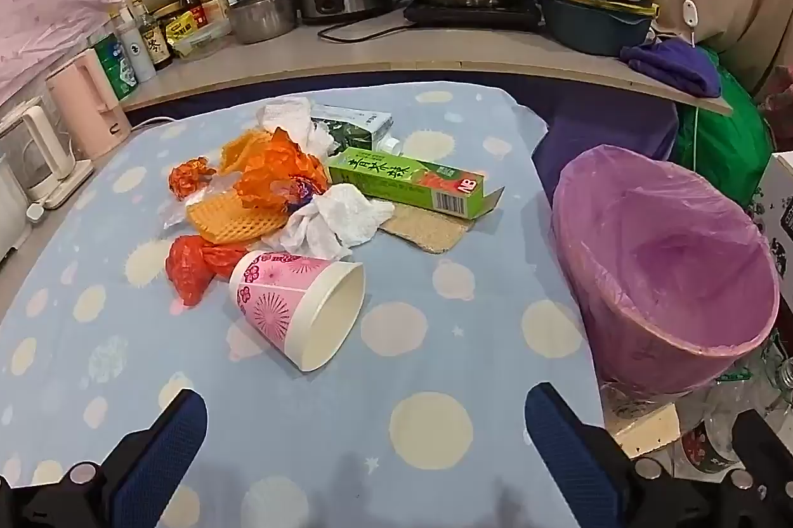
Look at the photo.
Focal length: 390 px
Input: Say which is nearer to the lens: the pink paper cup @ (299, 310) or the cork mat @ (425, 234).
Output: the pink paper cup
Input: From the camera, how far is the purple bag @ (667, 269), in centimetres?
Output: about 38 centimetres
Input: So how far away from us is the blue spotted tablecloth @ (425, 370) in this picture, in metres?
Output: about 0.26 metres
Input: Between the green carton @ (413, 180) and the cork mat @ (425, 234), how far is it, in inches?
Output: about 2 inches
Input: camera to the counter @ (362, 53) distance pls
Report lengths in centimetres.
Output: about 62 centimetres
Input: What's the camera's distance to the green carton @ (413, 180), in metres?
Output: about 0.33 metres
